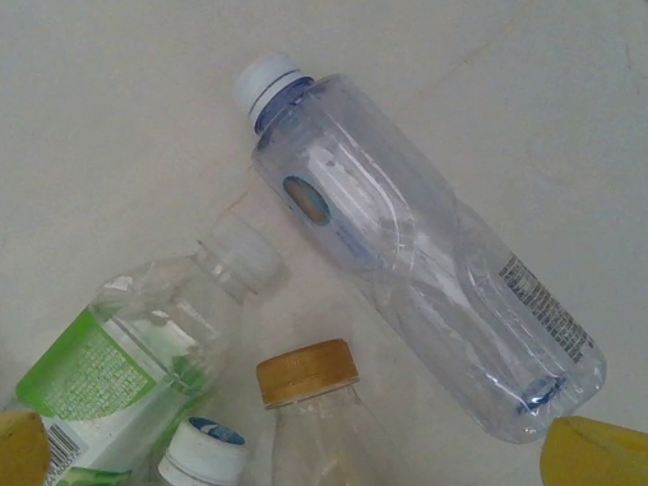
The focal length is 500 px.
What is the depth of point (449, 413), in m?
0.223
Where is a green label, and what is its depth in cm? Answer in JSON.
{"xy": [125, 376], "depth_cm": 17.8}
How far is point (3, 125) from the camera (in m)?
0.256
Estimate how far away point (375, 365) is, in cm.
22.9
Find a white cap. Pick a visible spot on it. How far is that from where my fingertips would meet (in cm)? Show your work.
Where the fingertips would meet: pixel (293, 439), depth ~ 9.4 cm
White cap: pixel (269, 84), depth ~ 20.4 cm
Forward = object depth - fingertip depth = 20.4 - 9.4 = 11.0 cm
Right of the fingertips ~ -0.8 cm
Down from the fingertips ~ -10.5 cm
Distance = sqrt(forward**2 + right**2 + down**2) = sqrt(11.0**2 + (-0.8)**2 + (-10.5)**2) = 15.2 cm
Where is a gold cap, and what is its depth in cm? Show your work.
Pixel: (309, 373)
Edge pixels: (259, 386), (351, 358)
Size in pixels = sqrt((351 - 259)**2 + (386 - 358)**2) = 96 px
True size ~ 3.9 cm
Distance from the camera = focal length * true size / size in pixels = 500 * 3.9 / 96 = 20.3 cm
